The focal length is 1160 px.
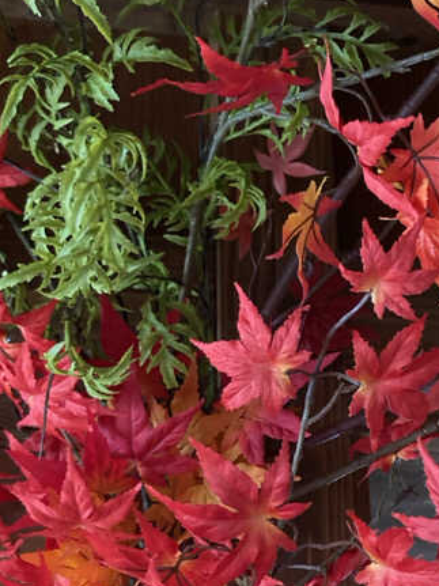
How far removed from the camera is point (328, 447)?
3.96 feet

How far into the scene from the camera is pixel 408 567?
79 centimetres

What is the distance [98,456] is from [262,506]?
128mm

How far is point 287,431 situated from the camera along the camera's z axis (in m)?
0.87

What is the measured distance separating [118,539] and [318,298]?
0.31 metres

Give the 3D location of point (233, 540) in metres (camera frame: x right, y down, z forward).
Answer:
(0.01, 0.17, 0.81)

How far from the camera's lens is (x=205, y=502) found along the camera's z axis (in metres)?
0.88

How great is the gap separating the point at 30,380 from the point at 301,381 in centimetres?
22

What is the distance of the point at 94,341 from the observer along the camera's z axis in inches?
39.0

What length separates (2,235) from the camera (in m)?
1.28

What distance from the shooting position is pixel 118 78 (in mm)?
1412

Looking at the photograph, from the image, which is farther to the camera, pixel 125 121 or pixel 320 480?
pixel 125 121

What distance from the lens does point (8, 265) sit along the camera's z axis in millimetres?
1235

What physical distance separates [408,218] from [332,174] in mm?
604

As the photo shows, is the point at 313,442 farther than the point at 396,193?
Yes

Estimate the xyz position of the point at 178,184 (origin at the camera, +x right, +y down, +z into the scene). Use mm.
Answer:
(-39, -104, 1122)

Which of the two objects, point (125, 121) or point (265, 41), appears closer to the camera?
point (265, 41)

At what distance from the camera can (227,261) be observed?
1239 mm

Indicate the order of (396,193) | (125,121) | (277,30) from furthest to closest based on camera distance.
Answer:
(125,121) > (277,30) > (396,193)

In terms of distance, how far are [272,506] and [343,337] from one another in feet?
1.12

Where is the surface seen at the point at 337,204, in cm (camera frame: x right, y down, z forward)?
(9, -7, 88)

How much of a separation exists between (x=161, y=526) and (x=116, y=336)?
0.52 feet

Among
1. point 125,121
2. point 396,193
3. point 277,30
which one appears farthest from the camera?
point 125,121
